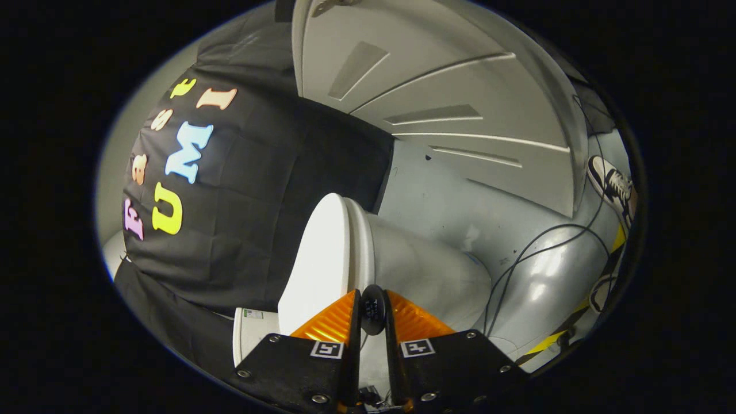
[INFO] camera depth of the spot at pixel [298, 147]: 34.8 in
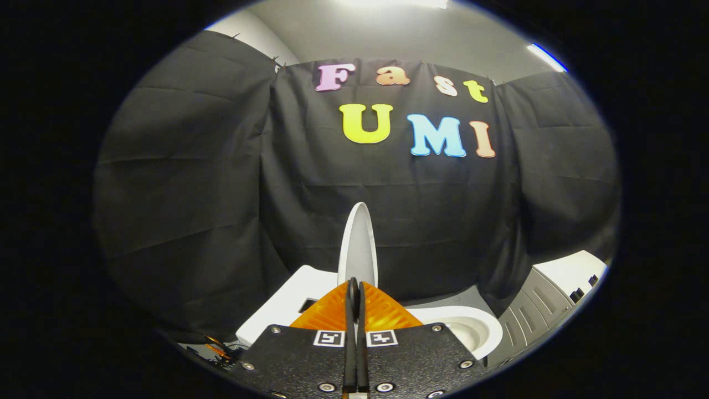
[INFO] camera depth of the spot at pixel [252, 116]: 31.3 in
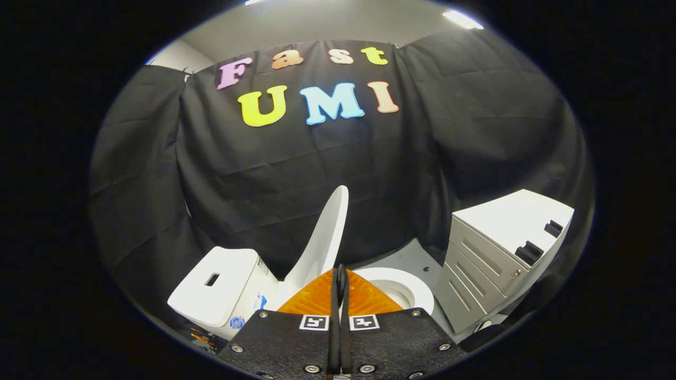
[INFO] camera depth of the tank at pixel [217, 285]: 10.9 in
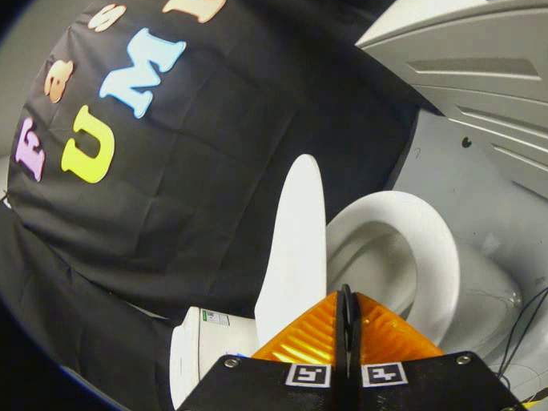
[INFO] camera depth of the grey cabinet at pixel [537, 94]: 4.7 in
